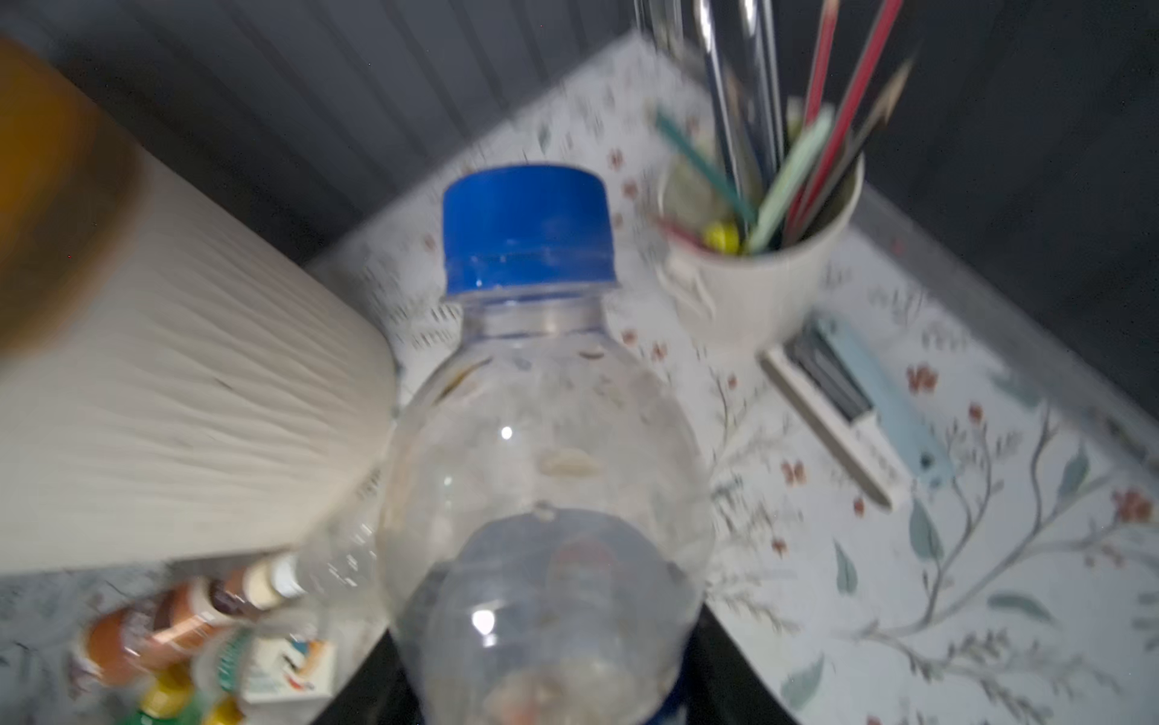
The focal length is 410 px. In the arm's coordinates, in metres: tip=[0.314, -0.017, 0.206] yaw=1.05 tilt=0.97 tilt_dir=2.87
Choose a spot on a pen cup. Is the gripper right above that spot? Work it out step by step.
Pen cup: pixel (746, 300)
Spot straight below the gripper: (655, 572)
Error right in the picture ~ 0.074 m
Error up in the picture ~ 0.123 m
Picture right, in the arm's axes = (cos(yaw), sin(yaw)) = (cos(1.05), sin(1.05)) = (0.498, 0.867)
Picture up, in the arm's axes = (-sin(yaw), cos(yaw)) = (-0.867, 0.498)
Move = error right * picture right + error up * picture up = 0.074 * (0.498, 0.867) + 0.123 * (-0.867, 0.498) = (-0.070, 0.125) m
Goal = tip + move = (0.314, -0.017) + (-0.070, 0.125) = (0.244, 0.108) m
Distance to move = sqrt((-0.070)**2 + 0.125**2) = 0.143 m
Lined up (within 0.02 m)? 0.143 >= 0.02, so no
